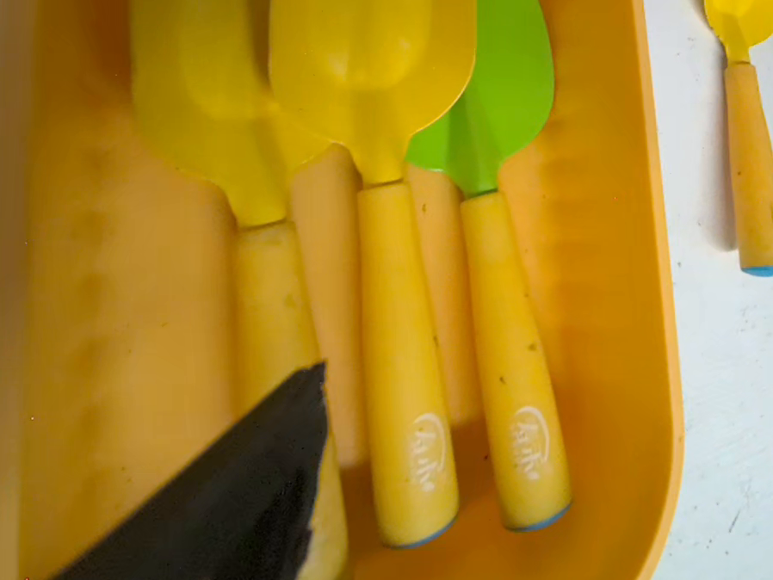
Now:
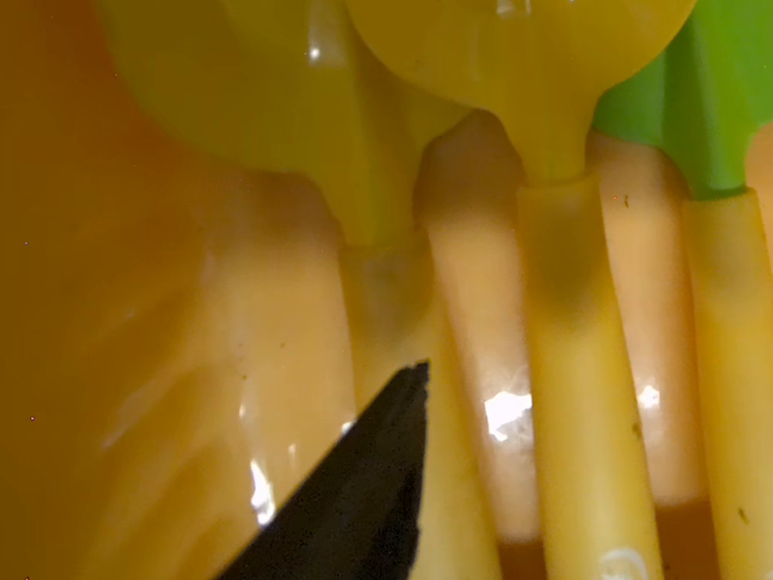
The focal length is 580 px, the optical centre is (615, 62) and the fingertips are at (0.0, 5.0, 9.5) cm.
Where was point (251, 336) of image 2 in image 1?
[137, 320]
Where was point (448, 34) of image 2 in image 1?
[322, 96]
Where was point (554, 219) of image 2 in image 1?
[382, 206]
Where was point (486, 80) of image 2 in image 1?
[342, 125]
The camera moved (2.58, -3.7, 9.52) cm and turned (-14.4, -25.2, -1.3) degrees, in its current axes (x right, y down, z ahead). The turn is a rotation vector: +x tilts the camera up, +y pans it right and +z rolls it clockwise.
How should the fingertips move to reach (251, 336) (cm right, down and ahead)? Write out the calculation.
In image 1: (137, 320)
Lens distortion: small
Corrected for the turn = (137, 320) rotated by (14.4, 25.2, 1.3) degrees = (481, 120)
Disparity in x = 481 - 251 = 230 px
Pixels from centre = 481 - 615 = -134 px
Depth = (focal length * move right - pixels from centre * move ahead) / disparity = (580 * 2.58 - (-134) * 9.52) / 230 = (1496.4 - (-1275.68)) / 230 = 2772.08 / 230 = 12.1 cm
Right of the camera ≈ -7.6 cm
Down from the camera ≈ 5.4 cm
Offset = (right, down, depth) - fingertips = (-7.6, 5.4, 12.1) - (0.0, 5.0, 9.5) = (-7.6, 0.4, 2.6) cm
Between the fingers? no
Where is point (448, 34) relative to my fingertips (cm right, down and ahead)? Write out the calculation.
In image 1: (322, 96)
Lens distortion: small
Corrected for the turn = (322, 96) rotated by (14.4, 25.2, 1.3) degrees = (598, -53)
Disparity in x = 598 - 448 = 150 px
Pixels from centre = 598 - 615 = -17 px
Depth = (focal length * move right - pixels from centre * move ahead) / disparity = (580 * 2.58 - (-17) * 9.52) / 150 = (1496.4 - (-161.84)) / 150 = 1658.24 / 150 = 11.1 cm
Right of the camera = (x - centre x) * depth / focal length = (448 - 615) * 11.1 / 580 = -3.2 cm
Down from the camera = (y - centre y) * depth / focal length = (34 - 62) * 11.1 / 580 = -0.5 cm
Offset = (right, down, depth) - fingertips = (-3.2, -0.5, 11.1) - (0.0, 5.0, 9.5) = (-3.2, -5.5, 1.6) cm
Between the fingers? no
